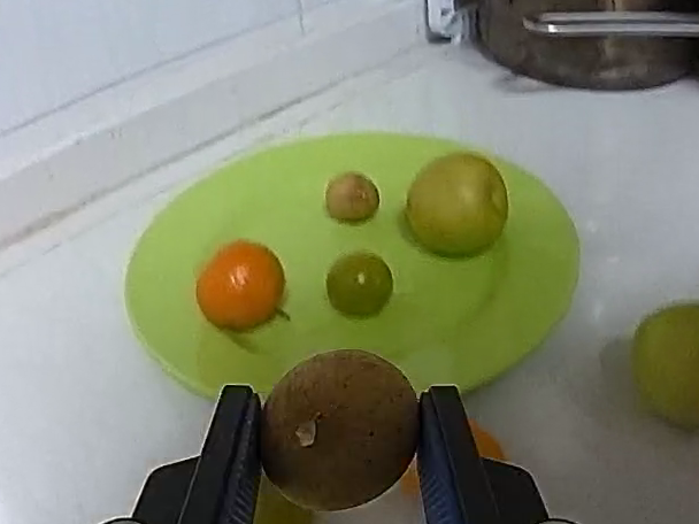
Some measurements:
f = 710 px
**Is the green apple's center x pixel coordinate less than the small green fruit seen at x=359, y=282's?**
no

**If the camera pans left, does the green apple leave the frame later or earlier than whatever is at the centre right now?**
earlier

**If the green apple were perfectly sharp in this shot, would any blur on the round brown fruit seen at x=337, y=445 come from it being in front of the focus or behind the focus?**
in front of the focus

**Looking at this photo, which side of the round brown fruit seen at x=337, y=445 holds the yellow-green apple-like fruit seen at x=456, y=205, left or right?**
right

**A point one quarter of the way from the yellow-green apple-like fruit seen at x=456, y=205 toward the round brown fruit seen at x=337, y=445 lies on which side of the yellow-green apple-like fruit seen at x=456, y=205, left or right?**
left

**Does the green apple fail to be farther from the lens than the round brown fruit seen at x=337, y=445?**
no

